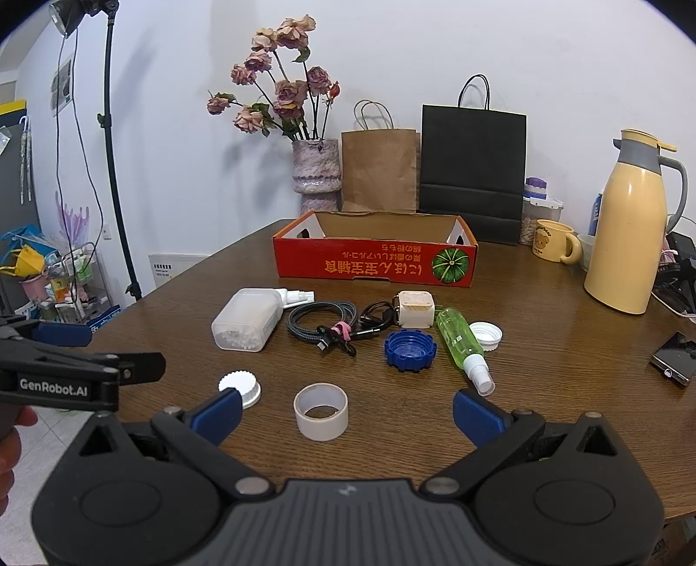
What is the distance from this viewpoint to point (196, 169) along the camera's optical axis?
39.77 inches

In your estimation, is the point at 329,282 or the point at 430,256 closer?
the point at 430,256

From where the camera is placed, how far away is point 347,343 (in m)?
0.348

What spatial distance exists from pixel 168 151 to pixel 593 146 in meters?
1.444

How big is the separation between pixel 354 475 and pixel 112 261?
71.62 inches

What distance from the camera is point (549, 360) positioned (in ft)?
1.067

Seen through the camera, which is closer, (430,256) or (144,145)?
(430,256)

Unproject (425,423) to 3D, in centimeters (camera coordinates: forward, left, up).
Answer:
(26.3, -6.5, -9.4)

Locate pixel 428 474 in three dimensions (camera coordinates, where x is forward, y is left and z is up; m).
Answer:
(0.218, -0.060, -0.120)

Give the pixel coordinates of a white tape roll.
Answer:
[321, 412]

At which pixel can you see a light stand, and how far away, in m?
(113,175), 0.721 m

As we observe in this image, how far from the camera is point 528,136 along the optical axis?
663 mm

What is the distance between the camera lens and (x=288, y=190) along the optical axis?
0.956 meters

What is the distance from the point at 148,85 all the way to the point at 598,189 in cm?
164.0

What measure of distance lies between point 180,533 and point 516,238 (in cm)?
82.1

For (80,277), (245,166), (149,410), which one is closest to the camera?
(149,410)

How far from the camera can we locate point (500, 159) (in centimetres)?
63.0

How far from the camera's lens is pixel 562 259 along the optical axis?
1.970 ft

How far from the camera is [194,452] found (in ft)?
0.209
